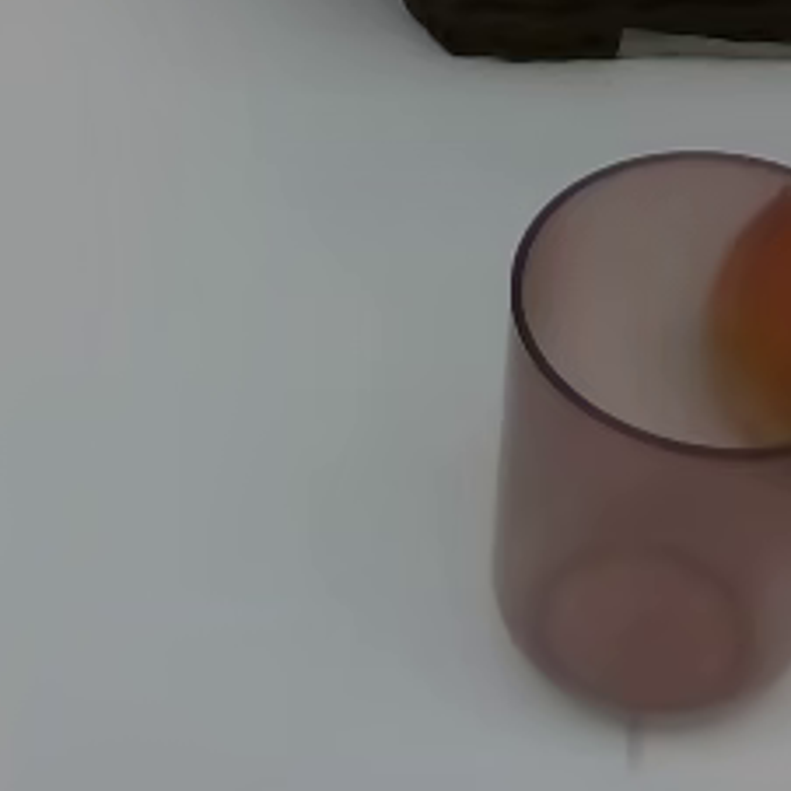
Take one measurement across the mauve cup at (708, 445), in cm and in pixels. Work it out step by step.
True size: about 10.5 cm
Edges: (692, 709), (727, 157)
Apparent size = sqrt((727 - 692)^2 + (709 - 157)^2) = 553 px
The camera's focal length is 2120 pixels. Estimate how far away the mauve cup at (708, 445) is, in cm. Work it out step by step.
Depth = focal length * true size / apparent size = 2120 * 10.5 / 553 = 40.3 cm
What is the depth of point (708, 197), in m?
0.387
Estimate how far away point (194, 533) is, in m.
0.457
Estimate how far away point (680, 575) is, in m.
0.375
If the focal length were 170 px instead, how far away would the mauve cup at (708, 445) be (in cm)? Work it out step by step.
Depth = focal length * true size / apparent size = 170 * 10.5 / 553 = 3.2 cm
